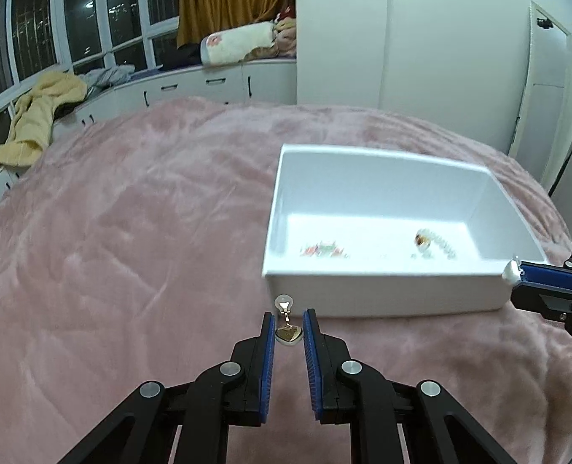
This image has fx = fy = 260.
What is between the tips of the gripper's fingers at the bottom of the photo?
A small dangling piece of jewelry
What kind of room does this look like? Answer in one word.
Bedroom
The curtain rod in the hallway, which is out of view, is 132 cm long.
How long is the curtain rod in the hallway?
The curtain rod in the hallway is 132 cm long.
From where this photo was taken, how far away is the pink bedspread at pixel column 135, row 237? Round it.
30 cm
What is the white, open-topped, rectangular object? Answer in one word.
Box
